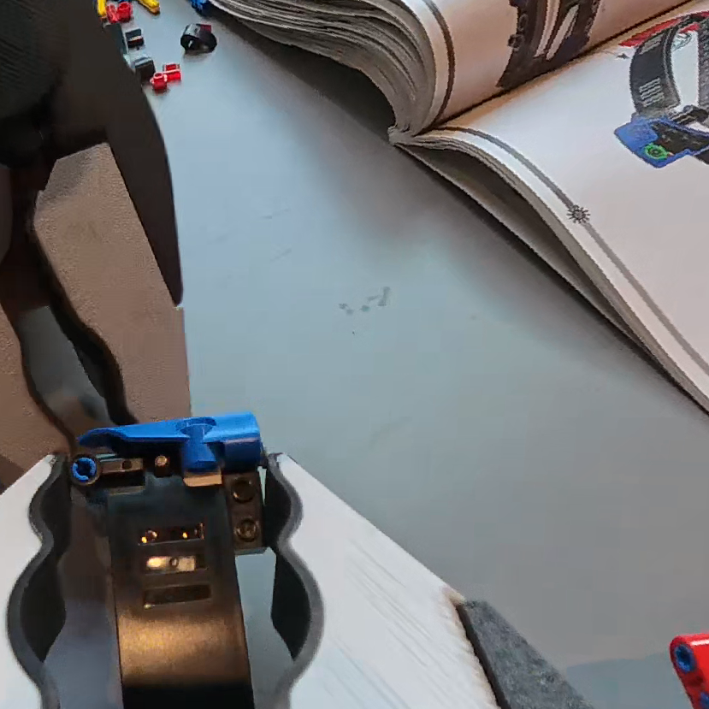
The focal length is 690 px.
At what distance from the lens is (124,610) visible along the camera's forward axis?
0.383 ft

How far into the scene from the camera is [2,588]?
82 millimetres

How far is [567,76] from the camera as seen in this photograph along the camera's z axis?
0.959 ft

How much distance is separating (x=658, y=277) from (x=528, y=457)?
0.225 ft

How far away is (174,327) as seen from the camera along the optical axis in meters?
0.17

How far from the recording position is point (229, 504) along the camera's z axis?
5.39 inches

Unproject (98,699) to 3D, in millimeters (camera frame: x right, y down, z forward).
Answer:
(-62, 85, 149)

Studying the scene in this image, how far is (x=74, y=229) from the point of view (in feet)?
0.53

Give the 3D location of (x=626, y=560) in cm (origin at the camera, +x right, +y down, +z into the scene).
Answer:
(6.6, 5.4, 18.8)

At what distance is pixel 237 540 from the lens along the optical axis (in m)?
0.14

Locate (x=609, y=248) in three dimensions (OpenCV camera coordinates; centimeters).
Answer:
(7.0, -2.6, 24.3)

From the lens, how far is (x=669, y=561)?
0.620 feet

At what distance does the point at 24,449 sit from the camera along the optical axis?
15.0cm
